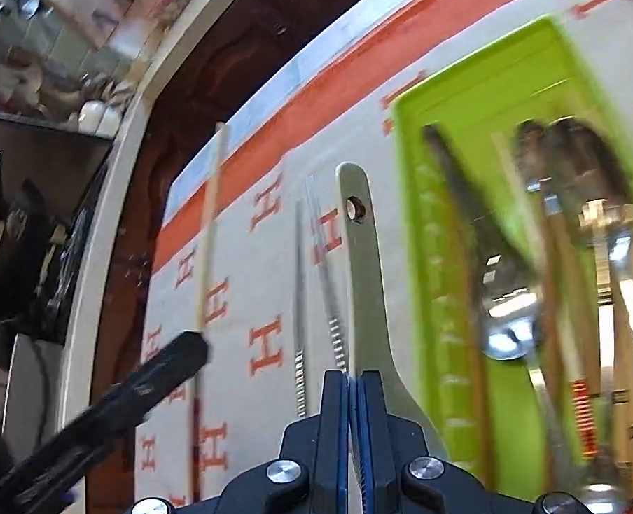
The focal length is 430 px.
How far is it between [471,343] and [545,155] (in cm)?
11.6

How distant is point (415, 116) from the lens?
0.301 meters

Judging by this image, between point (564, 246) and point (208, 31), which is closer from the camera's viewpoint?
point (564, 246)

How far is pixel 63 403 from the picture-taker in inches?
22.61

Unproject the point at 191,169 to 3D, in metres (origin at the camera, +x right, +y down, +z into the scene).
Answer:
(-0.233, -0.163, 0.771)

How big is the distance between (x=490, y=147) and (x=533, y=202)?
0.205ft

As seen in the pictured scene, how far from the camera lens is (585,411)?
17.2cm

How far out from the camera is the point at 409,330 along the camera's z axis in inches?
11.07

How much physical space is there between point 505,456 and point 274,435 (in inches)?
8.19

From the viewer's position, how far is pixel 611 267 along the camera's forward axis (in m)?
0.182

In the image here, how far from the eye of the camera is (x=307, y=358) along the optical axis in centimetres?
34.8

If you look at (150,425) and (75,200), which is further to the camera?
(75,200)

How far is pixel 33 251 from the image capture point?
86.8 centimetres

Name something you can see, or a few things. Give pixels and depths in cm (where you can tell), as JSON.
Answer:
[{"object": "green tray", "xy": [468, 80], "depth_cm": 27.2}, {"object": "white spoon", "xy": [364, 283]}]

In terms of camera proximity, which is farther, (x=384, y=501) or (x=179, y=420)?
(x=179, y=420)

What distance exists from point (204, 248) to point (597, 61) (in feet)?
1.661

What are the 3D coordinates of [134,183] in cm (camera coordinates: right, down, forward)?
(-40.8, -16.6, 89.9)

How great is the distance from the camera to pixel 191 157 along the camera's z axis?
1.078m
